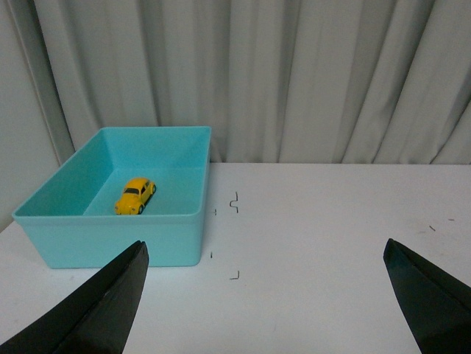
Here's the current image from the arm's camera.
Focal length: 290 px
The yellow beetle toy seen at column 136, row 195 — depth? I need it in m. 0.501 m
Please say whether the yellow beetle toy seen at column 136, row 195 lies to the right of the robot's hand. no
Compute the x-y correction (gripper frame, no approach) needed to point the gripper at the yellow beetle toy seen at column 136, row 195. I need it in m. 0.177 m to the left / 0.201 m down
